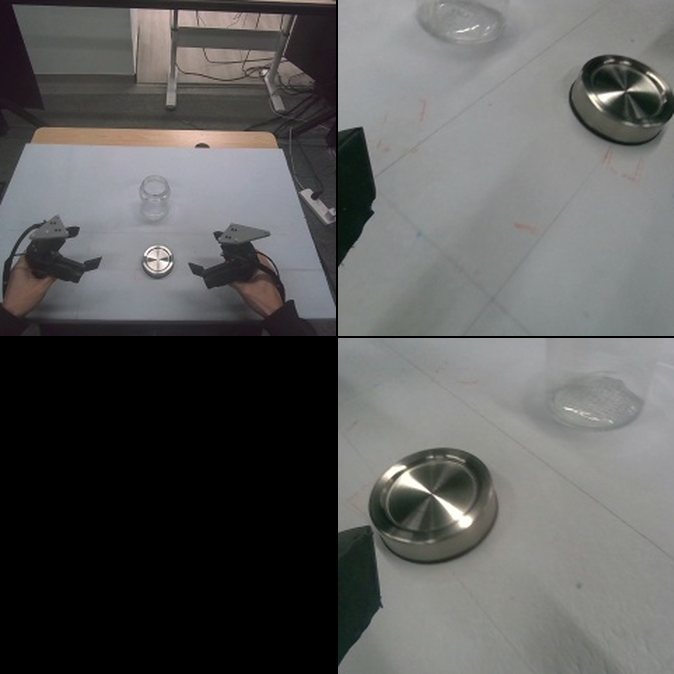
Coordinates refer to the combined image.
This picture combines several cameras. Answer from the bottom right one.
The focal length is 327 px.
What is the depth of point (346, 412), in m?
0.272
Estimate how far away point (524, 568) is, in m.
0.175
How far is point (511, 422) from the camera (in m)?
0.249
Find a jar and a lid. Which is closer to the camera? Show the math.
Jar: at (596, 389), depth ≈ 26.6 cm
Lid: at (434, 502), depth ≈ 18.4 cm
Comparison: 18.4 < 26.6
Closer: lid
